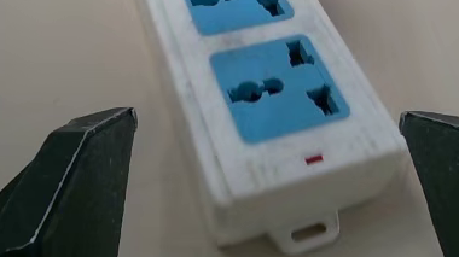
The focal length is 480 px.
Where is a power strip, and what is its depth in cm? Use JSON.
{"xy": [291, 138], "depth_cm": 13.1}
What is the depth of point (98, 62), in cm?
19.0
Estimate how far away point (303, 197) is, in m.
0.130
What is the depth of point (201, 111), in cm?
13.5
